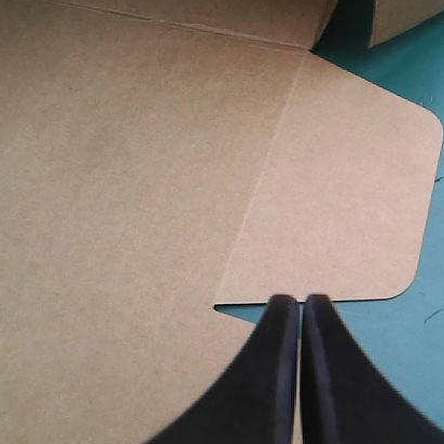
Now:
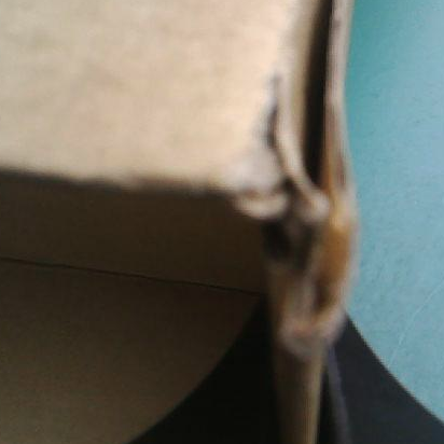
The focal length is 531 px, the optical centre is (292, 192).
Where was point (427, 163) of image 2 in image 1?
out of view
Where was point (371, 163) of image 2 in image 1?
out of view
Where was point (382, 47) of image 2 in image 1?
out of view
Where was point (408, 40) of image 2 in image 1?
out of view
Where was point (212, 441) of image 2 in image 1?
on the gripper
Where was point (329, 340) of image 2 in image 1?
on the gripper
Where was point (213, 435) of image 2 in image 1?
on the gripper
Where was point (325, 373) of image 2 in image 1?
on the gripper
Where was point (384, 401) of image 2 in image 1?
on the gripper
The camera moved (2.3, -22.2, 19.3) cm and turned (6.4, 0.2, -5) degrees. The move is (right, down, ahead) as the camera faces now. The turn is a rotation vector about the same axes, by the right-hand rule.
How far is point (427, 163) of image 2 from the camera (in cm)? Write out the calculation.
In image 1: out of view, so can't triangulate
Depth by eye ≈ 28.2 cm
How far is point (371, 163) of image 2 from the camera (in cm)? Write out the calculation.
In image 1: out of view, so can't triangulate
Depth by eye ≈ 28.2 cm
